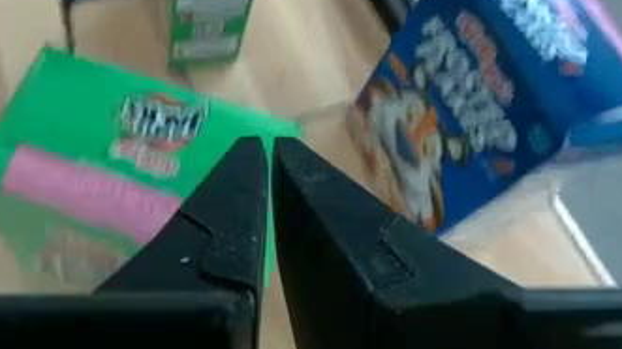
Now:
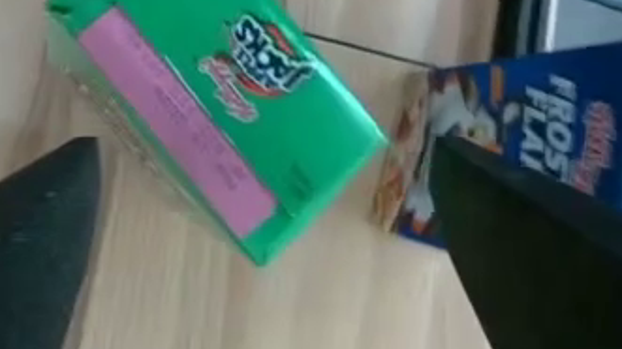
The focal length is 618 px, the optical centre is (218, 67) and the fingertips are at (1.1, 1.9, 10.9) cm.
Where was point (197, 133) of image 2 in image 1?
[137, 207]
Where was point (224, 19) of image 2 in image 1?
[114, 109]
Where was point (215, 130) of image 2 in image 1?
[150, 195]
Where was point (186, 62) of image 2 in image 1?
[100, 156]
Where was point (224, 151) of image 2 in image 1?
[167, 207]
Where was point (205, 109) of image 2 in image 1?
[136, 182]
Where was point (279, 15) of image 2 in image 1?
[159, 86]
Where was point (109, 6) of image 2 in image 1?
[15, 146]
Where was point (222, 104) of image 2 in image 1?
[146, 172]
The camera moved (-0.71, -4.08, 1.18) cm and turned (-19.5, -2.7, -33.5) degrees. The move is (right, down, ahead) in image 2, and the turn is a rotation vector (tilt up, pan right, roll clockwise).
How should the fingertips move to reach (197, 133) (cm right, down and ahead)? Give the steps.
Match in image 1: (137, 207)
Lens distortion: small
With the camera's turn undone = (137, 207) rotated by (19.5, 2.7, 33.5) degrees = (162, -53)
Parallax in y = -53 - 133 = -186 px
Pixels from centre = -53 - 67 = -120 px
Depth = (focal length · move down - pixels from centre · move ahead) / parallax = (618 · (-4.08) - (-120) · 1.18) / (-186) = (-2521.44 - (-141.6)) / (-186) = -2379.84 / (-186) = 12.8 cm
Right of the camera = (x - centre x) · depth / focal length = (197 - 218) · 12.8 / 618 = -0.4 cm
Down from the camera = (y - centre y) · depth / focal length = (133 - 67) · 12.8 / 618 = 1.4 cm
Offset = (right, down, depth) - fingertips = (-0.4, 1.4, 12.8) - (1.1, 1.9, 10.9) = (-1.5, -0.5, 1.9) cm
Between the fingers? no
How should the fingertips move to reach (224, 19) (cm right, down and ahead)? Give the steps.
Match in image 1: (114, 109)
Lens distortion: small
With the camera's turn undone = (114, 109) rotated by (19.5, 2.7, 33.5) degrees = (194, -153)
Parallax in y = -153 - 19 = -172 px
Pixels from centre = -153 - 67 = -220 px
Depth = (focal length · move down - pixels from centre · move ahead) / parallax = (618 · (-4.08) - (-220) · 1.18) / (-172) = (-2521.44 - (-259.6)) / (-172) = -2261.84 / (-172) = 13.2 cm
Right of the camera = (x - centre x) · depth / focal length = (224 - 218) · 13.2 / 618 = 0.1 cm
Down from the camera = (y - centre y) · depth / focal length = (19 - 67) · 13.2 / 618 = -1.0 cm
Offset = (right, down, depth) - fingertips = (0.1, -1.0, 13.2) - (1.1, 1.9, 10.9) = (-1.0, -2.9, 2.3) cm
Between the fingers? no
